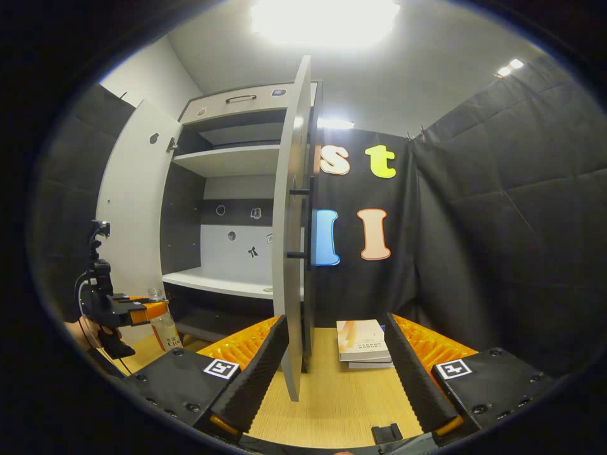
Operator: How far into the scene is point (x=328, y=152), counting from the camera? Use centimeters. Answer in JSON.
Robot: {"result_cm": 110.5}
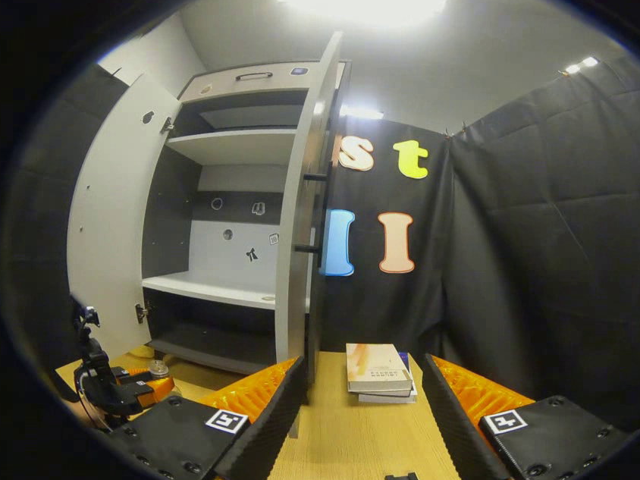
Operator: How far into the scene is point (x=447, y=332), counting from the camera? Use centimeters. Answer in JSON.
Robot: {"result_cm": 94.5}
